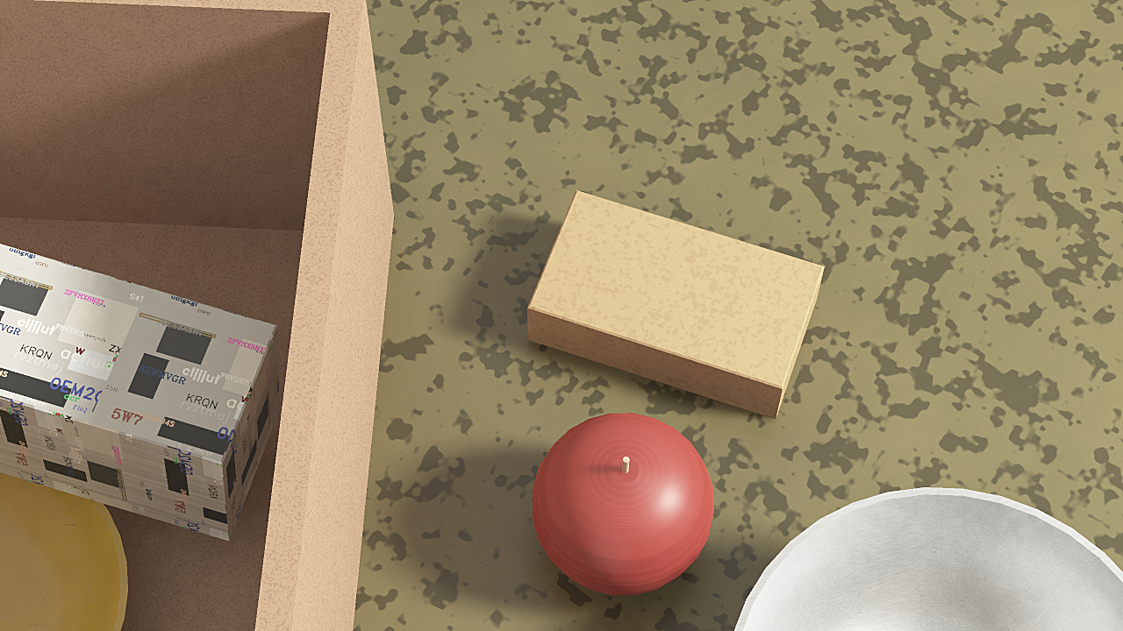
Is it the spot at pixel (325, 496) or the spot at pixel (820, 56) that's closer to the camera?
the spot at pixel (325, 496)
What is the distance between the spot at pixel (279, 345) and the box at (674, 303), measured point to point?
17.3 centimetres
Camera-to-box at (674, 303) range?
89.7 centimetres
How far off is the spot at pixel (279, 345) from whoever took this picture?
91.9 centimetres
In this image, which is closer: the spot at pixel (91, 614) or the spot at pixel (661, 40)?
the spot at pixel (91, 614)
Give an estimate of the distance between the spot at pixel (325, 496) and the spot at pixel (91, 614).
15.0 centimetres
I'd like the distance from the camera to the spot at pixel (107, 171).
90.8 centimetres
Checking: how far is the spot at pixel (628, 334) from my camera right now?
89.0 centimetres
